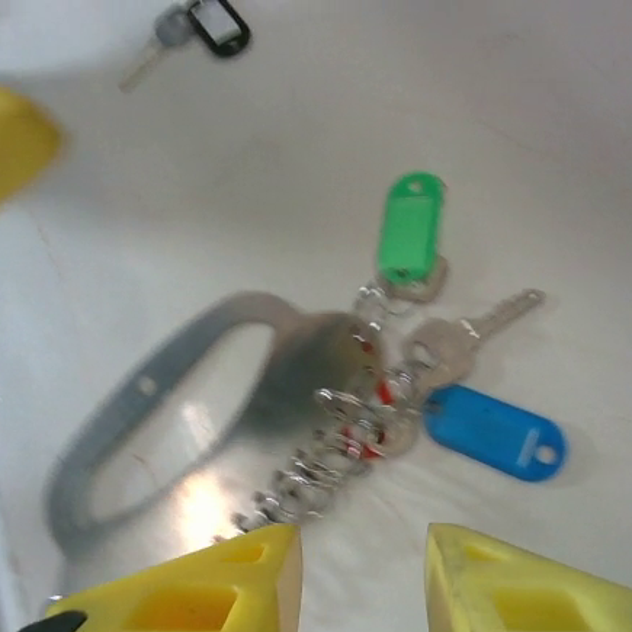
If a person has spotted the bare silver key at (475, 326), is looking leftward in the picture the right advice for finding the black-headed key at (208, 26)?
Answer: Yes
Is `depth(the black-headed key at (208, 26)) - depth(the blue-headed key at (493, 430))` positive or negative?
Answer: Positive
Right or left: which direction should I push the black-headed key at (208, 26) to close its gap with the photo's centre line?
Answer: Right
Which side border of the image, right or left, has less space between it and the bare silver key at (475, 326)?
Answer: Right
